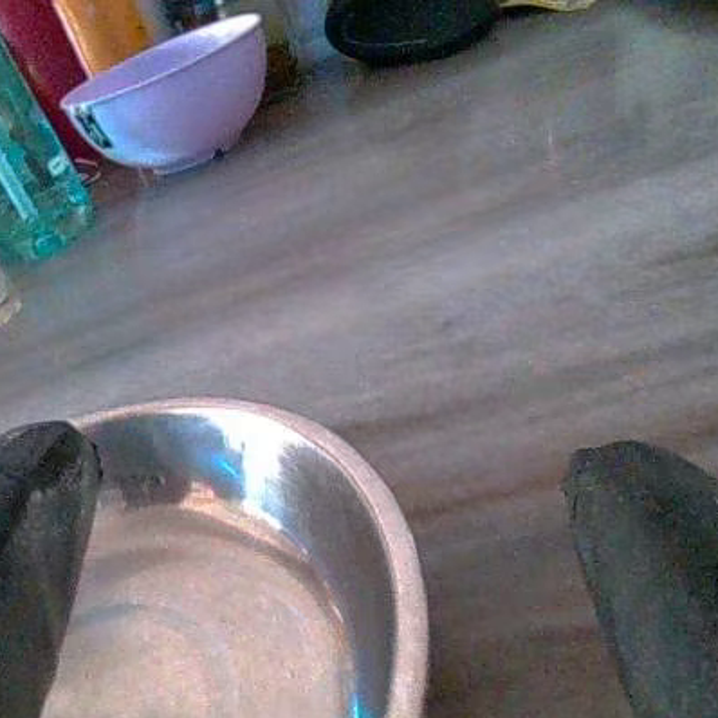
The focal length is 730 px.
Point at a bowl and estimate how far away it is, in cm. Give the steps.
Position in the image: (174, 107)
Edge pixels: (92, 145), (265, 64)
Size in the image = √((265 − 92)² + (145 − 64)²) = 191 px
True size ≈ 11.5 cm
Distance from the camera = focal length × true size / size in the image = 730 × 11.5 / 191 = 44.0 cm
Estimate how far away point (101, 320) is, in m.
0.317
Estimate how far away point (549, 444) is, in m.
0.156
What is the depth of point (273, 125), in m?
0.436
